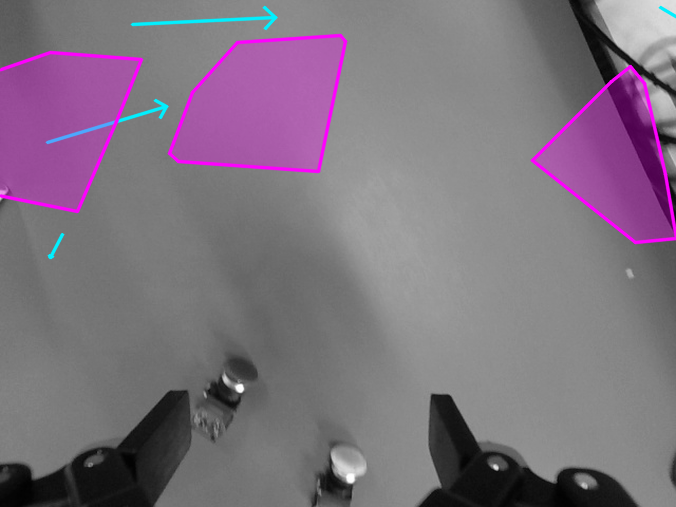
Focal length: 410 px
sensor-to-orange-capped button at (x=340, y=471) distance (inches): 16.0
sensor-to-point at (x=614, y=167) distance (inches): 16.3
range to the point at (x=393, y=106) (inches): 16.2
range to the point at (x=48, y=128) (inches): 16.4
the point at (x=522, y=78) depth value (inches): 16.1
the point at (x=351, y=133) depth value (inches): 16.3
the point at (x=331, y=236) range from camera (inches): 16.6
